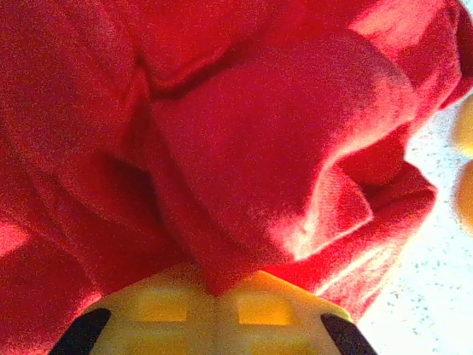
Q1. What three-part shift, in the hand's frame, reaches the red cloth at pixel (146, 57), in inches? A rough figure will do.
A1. Left 1 inch; up 2 inches; forward 1 inch.

